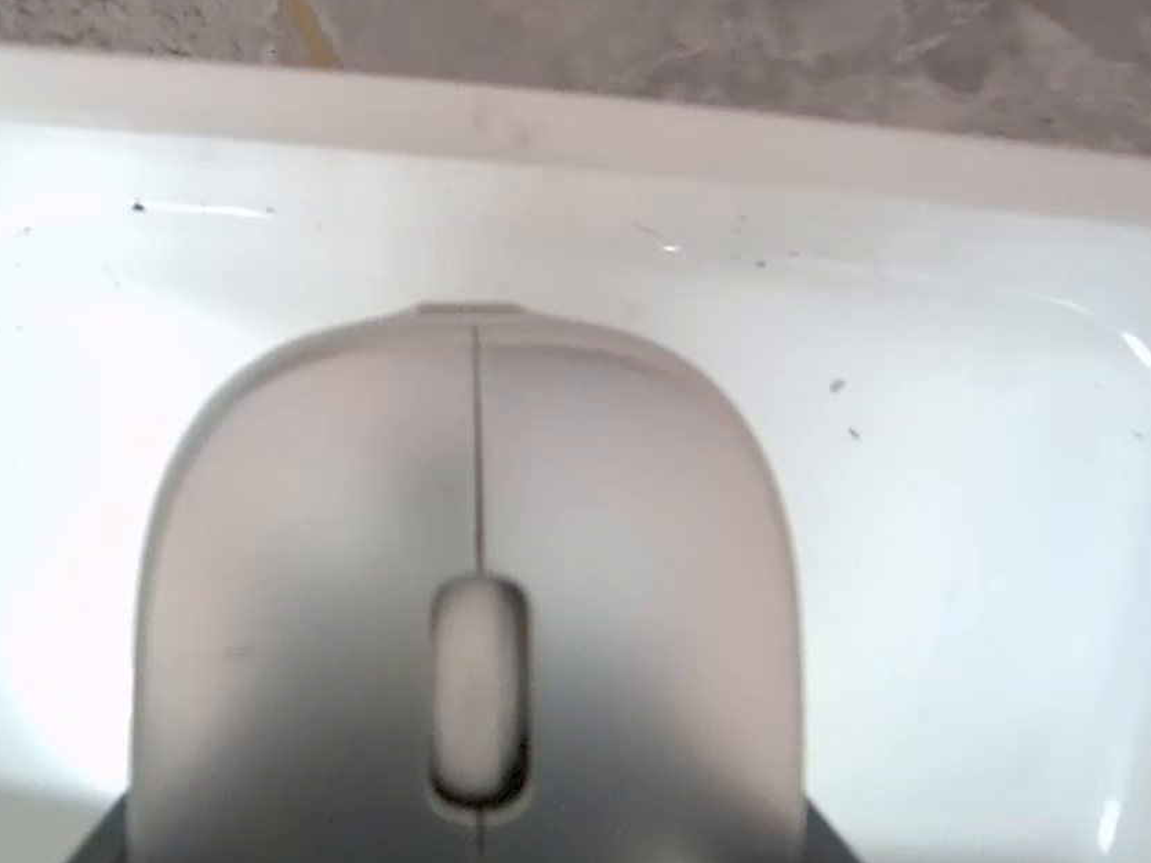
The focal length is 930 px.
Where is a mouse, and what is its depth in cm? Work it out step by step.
Pixel: (469, 794)
Opposite edges: (134, 724), (801, 724)
Size in pixels = 801 - 134 = 667 px
Actual size: about 5.2 cm
Distance = focal length * actual size / size in pixels = 930 * 5.2 / 667 = 7.3 cm
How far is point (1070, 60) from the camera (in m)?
0.15
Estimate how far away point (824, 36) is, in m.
0.14
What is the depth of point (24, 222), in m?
0.14
